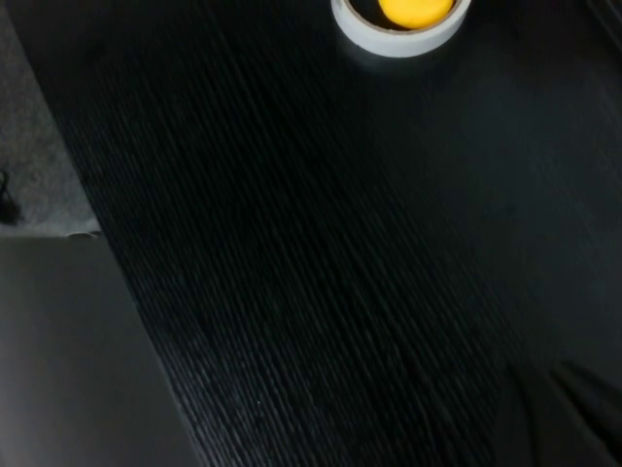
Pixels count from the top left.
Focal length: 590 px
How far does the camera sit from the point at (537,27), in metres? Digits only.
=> 0.405
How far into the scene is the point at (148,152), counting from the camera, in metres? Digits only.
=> 0.393
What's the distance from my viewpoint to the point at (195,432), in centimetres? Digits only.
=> 35.5
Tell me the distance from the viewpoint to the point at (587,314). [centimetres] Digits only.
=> 36.4
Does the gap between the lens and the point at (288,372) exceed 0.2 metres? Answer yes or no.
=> yes
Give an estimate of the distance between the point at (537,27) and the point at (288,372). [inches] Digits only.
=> 11.2
